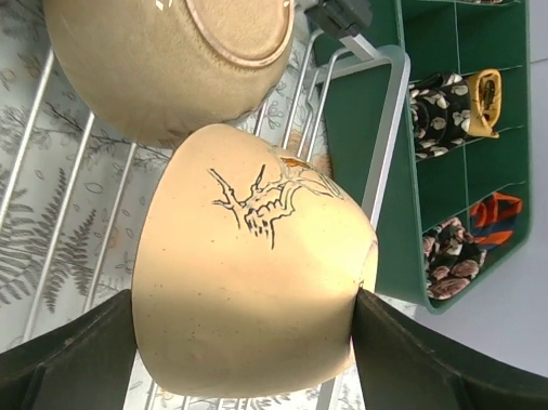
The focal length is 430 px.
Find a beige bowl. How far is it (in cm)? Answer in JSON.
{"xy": [168, 58], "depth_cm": 16.0}
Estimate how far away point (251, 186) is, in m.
0.140
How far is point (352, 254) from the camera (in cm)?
14.1
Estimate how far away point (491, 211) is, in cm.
45.8
